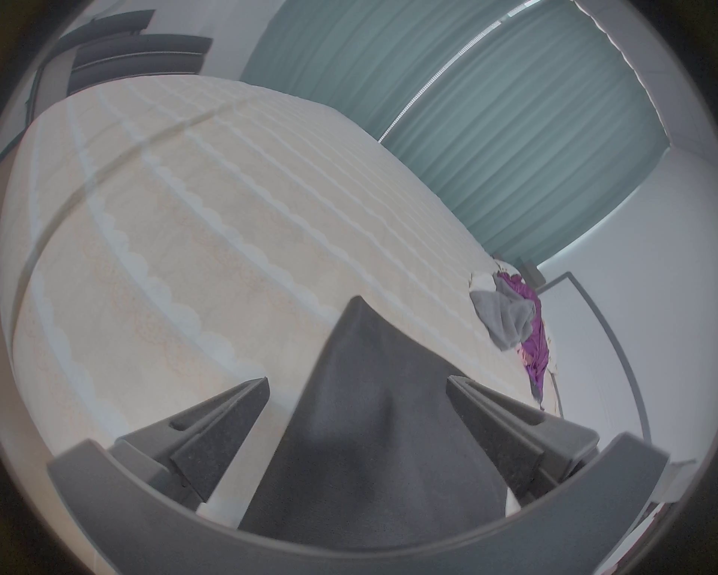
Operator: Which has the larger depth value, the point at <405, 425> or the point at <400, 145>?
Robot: point at <400, 145>
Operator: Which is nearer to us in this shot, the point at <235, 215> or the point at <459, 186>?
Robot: point at <235, 215>
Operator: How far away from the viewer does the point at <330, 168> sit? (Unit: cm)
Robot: 34.0
